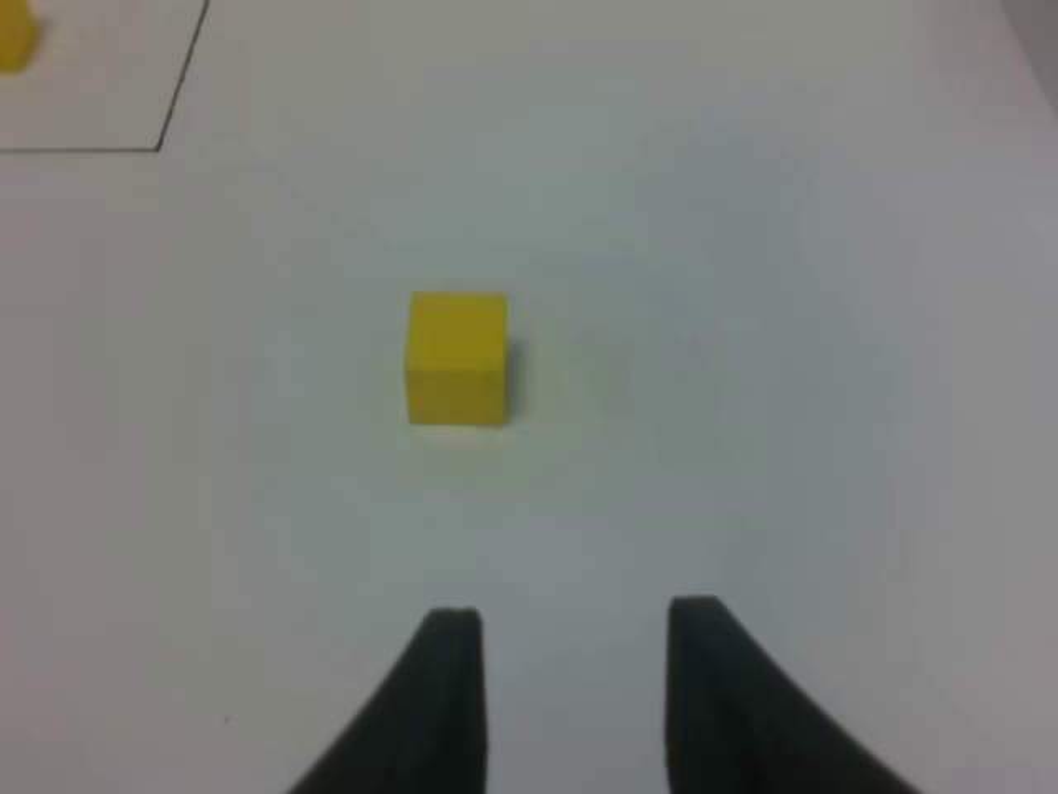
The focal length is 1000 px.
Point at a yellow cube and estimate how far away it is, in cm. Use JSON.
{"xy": [457, 330], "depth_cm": 40.1}
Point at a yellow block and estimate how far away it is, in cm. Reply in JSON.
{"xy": [20, 32], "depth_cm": 53.1}
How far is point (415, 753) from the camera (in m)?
0.09
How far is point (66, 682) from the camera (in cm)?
34.8
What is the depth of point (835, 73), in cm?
58.0
